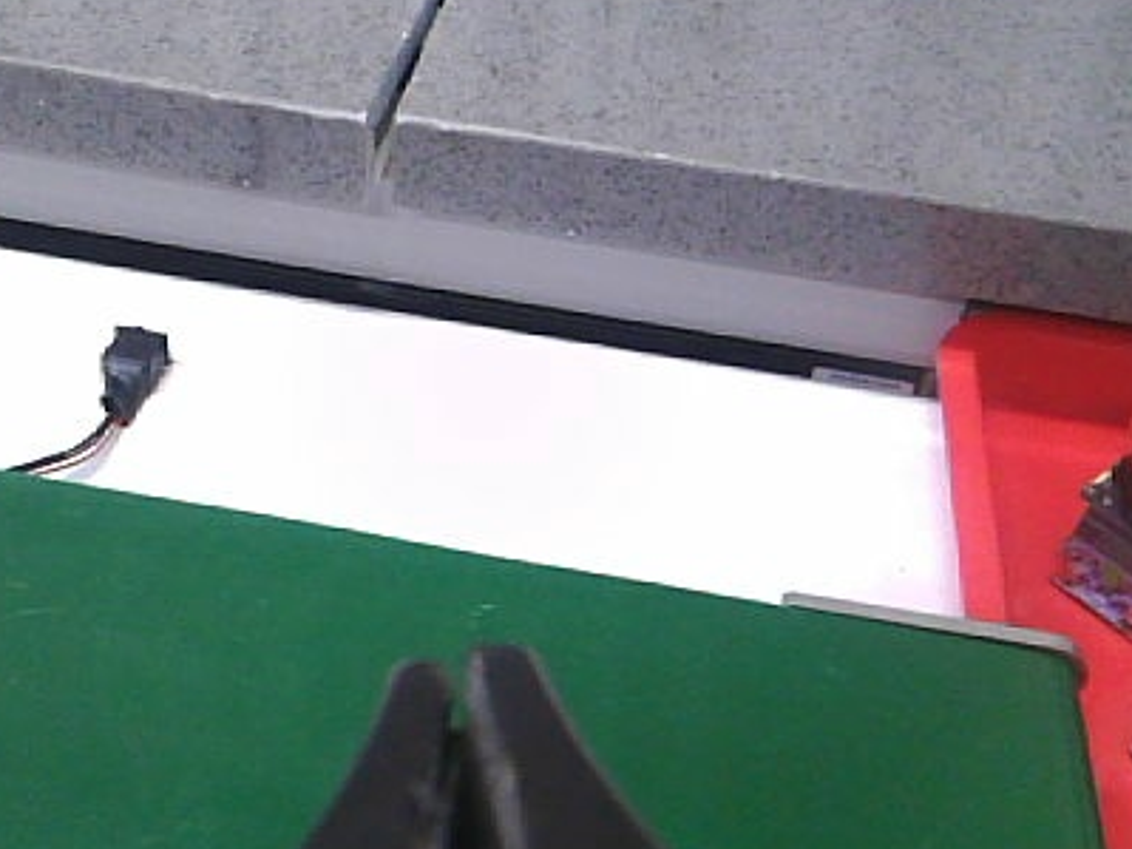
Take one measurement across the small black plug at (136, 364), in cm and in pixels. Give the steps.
Real span ≈ 3.4 cm
Opposite edges: (136, 327), (136, 413)
Apparent span = 413 - 327 = 86 px
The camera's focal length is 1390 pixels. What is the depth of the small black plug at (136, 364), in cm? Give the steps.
Depth = focal length * real span / apparent span = 1390 * 3.4 / 86 = 55.0 cm
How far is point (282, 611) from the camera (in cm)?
36.3
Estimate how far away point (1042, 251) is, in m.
0.476
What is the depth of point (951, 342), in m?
0.515
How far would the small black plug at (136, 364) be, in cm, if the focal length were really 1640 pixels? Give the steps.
Depth = focal length * real span / apparent span = 1640 * 3.4 / 86 = 64.8 cm
